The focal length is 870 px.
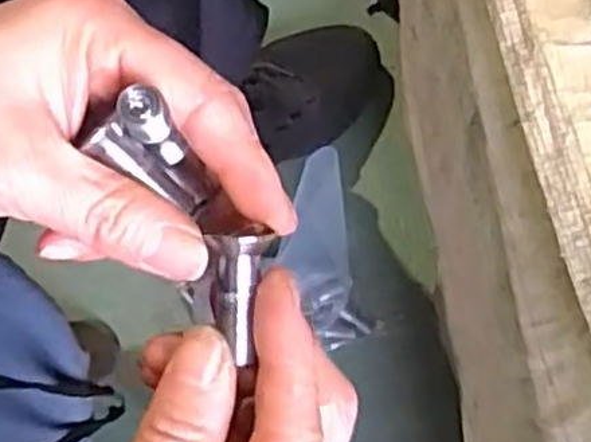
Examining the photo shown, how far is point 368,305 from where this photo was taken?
688 mm

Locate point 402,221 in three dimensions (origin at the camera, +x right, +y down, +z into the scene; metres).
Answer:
(0.085, -0.001, 0.699)

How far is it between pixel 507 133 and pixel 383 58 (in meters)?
0.344

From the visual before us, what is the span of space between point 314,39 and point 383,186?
13.1cm

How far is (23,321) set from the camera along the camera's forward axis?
1.704ft

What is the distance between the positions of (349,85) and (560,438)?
1.197 ft

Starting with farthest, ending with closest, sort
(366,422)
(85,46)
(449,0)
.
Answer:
(366,422) > (449,0) > (85,46)

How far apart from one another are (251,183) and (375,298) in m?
0.473

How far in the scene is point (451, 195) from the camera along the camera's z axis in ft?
1.744

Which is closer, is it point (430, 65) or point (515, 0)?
point (515, 0)

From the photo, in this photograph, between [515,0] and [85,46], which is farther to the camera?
[515,0]

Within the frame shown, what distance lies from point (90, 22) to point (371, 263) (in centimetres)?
50.0

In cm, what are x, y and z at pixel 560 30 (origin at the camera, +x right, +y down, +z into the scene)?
(12.2, -8.8, 39.4)

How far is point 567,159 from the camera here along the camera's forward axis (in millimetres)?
383

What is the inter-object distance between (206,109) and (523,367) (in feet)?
0.841

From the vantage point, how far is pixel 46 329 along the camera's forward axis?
52.5cm

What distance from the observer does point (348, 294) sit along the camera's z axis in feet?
2.223

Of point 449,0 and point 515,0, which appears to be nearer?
point 515,0

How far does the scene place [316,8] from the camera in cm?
74.5

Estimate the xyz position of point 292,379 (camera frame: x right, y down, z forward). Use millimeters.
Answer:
(-1, 38, 221)

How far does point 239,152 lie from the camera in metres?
0.226

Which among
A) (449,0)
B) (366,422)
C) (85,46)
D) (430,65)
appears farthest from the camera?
(366,422)

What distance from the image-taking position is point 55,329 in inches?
20.75
